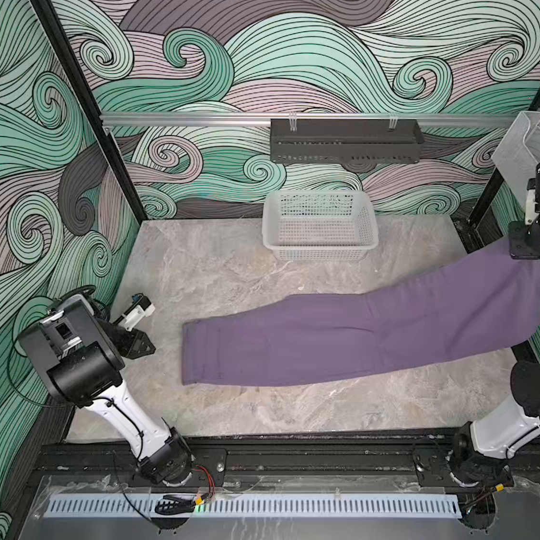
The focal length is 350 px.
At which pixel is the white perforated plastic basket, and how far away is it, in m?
(296, 224), 1.219 m
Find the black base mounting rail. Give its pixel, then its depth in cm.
(60, 468), 75.9 cm
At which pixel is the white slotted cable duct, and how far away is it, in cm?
(119, 507), 70.6 cm
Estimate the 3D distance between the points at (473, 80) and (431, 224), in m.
0.472
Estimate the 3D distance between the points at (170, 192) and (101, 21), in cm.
51.3
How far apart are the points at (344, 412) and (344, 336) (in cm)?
18.4
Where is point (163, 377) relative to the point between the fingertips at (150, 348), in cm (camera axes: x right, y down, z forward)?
4.2, 7.0, -1.8
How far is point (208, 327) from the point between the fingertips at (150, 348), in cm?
15.4
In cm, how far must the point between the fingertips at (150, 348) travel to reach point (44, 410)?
24.9
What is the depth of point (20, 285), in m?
0.732
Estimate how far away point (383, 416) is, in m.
0.822
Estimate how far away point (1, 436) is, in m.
0.678
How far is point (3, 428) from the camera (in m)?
0.681
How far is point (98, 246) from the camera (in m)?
1.015
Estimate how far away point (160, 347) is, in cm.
93.0
